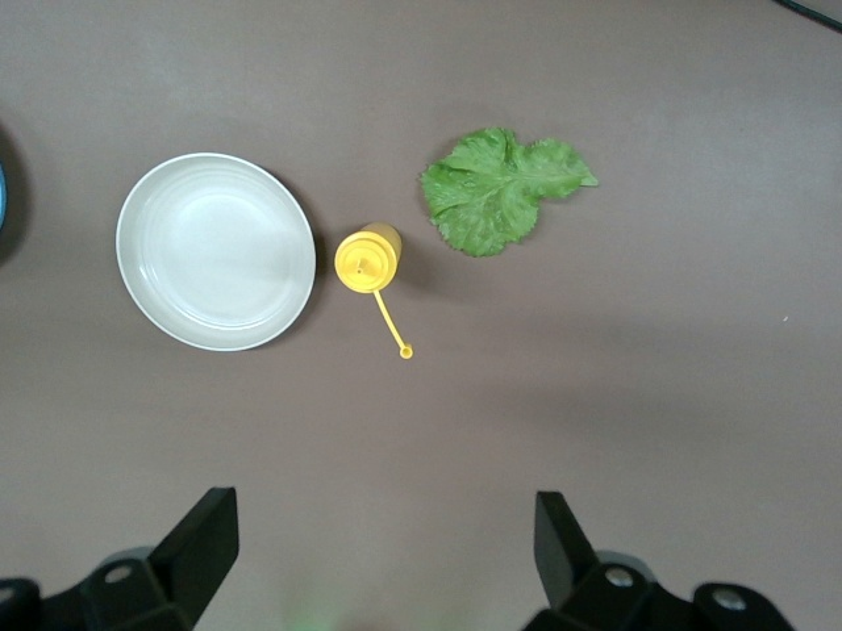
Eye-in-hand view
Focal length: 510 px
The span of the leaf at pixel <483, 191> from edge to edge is 5.6 inches.
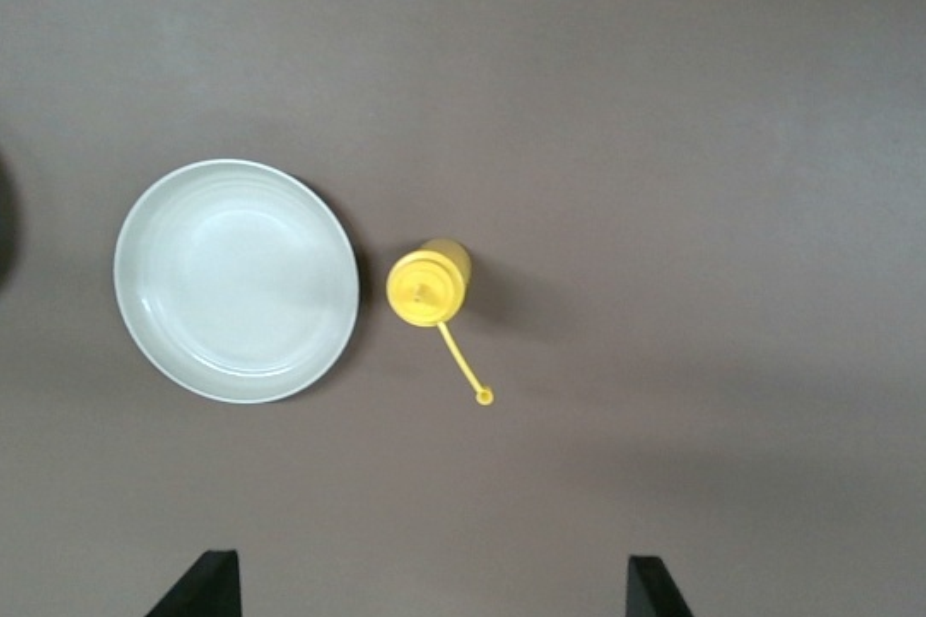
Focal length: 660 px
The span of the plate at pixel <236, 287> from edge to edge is 7.8 inches.
